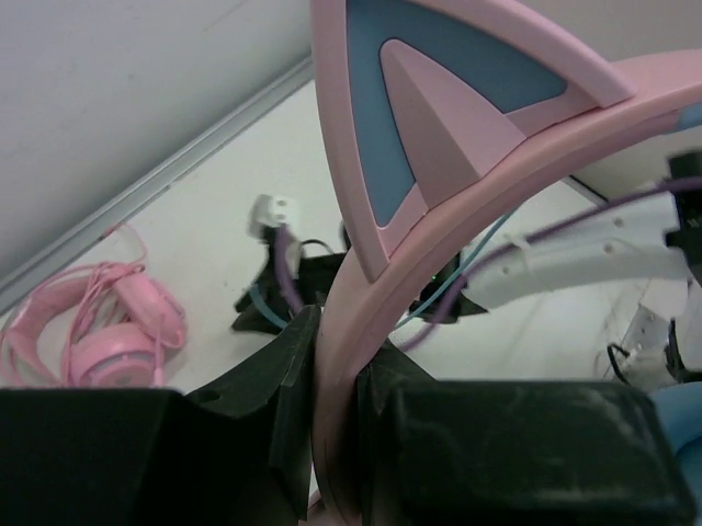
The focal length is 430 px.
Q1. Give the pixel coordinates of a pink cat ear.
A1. (439, 122)

